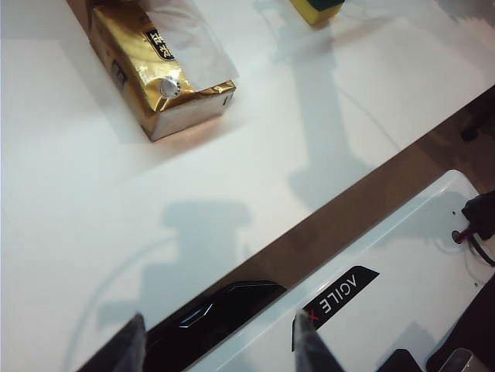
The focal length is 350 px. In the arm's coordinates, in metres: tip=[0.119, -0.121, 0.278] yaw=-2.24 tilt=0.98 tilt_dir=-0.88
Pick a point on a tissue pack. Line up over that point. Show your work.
Tissue pack: at (158, 74)
Where the gripper would land: (152, 344)
Error right in the picture ≈ -0.036 m
Error up in the picture ≈ 0.244 m
Picture right, in the arm's axes = (cos(yaw), sin(yaw)) = (cos(-2.24), sin(-2.24)) = (-0.620, -0.784)
Picture up, in the arm's axes = (-sin(yaw), cos(yaw)) = (0.784, -0.620)
Move = error right * picture right + error up * picture up = -0.036 * (-0.620, -0.784) + 0.244 * (0.784, -0.620) = (0.214, -0.123) m
Target = tip + move = (0.119, -0.121) + (0.214, -0.123) = (0.333, -0.244) m
Length of the move = sqrt(0.214^2 + (-0.123)^2) = 0.247 m
Lined up before moving (within 0.02 m)? 0.247 >= 0.02, so no
